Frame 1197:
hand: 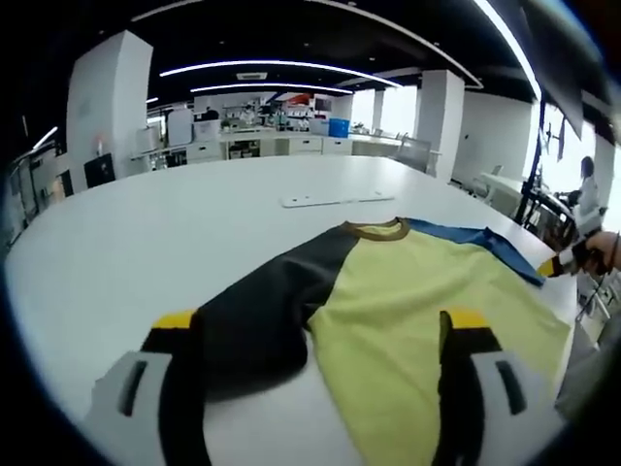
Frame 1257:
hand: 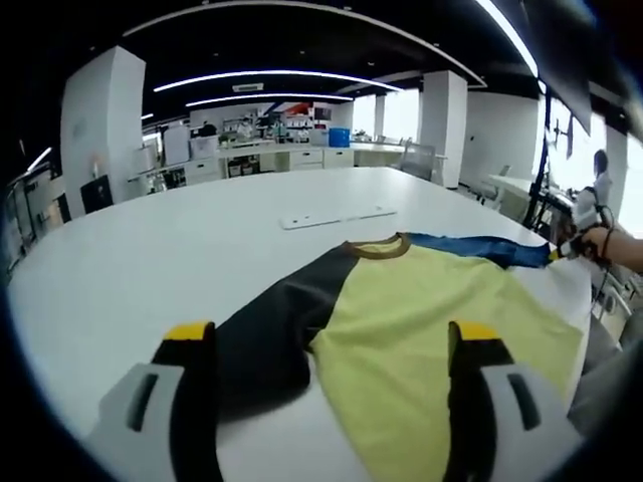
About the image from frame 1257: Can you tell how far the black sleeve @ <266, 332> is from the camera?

208 millimeters.

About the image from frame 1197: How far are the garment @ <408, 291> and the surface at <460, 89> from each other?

5374 millimeters.

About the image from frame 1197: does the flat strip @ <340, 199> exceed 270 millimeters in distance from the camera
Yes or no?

Yes.

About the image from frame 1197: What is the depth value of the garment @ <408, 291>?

228 millimeters.

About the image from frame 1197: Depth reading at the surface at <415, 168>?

2540 millimeters.

